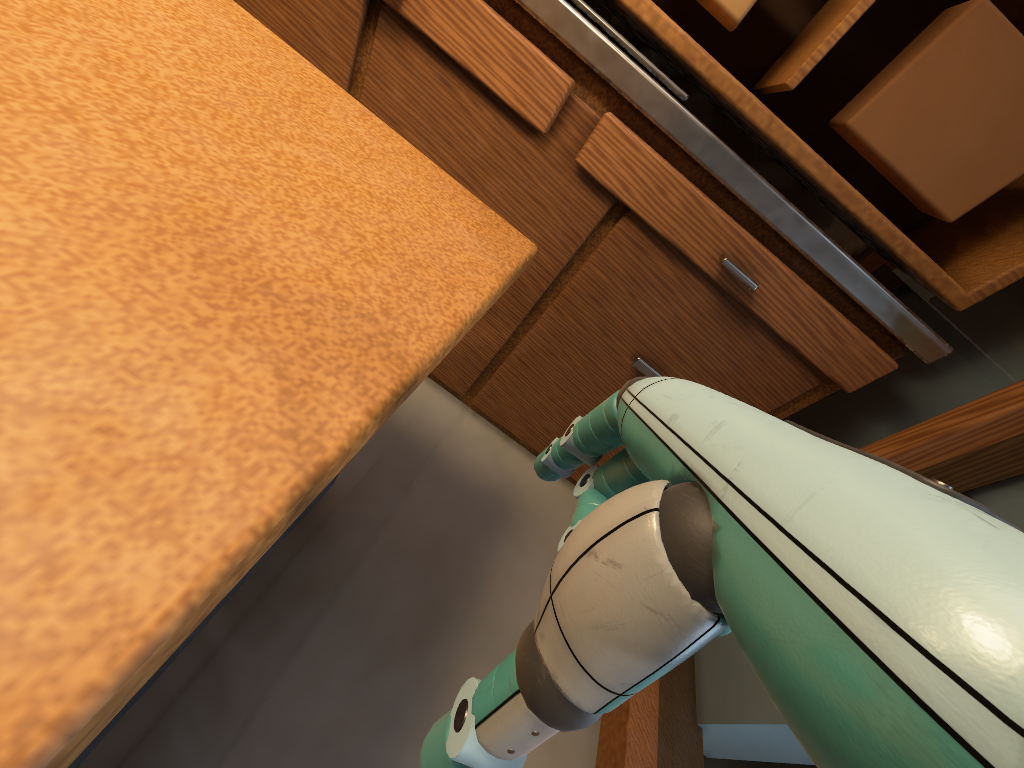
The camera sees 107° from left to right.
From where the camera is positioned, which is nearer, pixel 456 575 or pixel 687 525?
pixel 687 525

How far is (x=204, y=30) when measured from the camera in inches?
18.77

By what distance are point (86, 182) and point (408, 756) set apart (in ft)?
4.158

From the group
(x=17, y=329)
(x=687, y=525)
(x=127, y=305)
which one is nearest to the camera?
(x=687, y=525)

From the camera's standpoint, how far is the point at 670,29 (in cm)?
87.1

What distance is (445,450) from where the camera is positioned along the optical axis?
1528 millimetres

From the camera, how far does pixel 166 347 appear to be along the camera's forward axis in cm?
23.6

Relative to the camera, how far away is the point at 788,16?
1.088 metres

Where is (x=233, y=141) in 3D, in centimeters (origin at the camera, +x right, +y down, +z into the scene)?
(-28.1, -24.5, 38.2)

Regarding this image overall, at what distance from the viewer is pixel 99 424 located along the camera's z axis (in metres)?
0.197

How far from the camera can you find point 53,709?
142 mm

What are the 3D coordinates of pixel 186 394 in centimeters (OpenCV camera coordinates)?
(-19.5, 0.6, 22.7)

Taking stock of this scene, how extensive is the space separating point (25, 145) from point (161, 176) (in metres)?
0.070

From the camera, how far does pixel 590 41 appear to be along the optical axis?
853 mm

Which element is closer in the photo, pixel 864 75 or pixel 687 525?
pixel 687 525

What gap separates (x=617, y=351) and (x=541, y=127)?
69.2 cm

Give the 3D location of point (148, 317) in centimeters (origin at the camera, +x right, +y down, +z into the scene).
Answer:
(-23.1, -4.2, 24.1)

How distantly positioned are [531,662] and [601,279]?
3.843 ft

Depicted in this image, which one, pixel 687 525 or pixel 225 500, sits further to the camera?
pixel 225 500

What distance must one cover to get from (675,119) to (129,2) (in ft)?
3.107

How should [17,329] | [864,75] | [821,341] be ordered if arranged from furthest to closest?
[864,75]
[821,341]
[17,329]

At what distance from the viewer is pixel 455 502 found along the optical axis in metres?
1.417

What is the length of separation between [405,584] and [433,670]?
0.240m
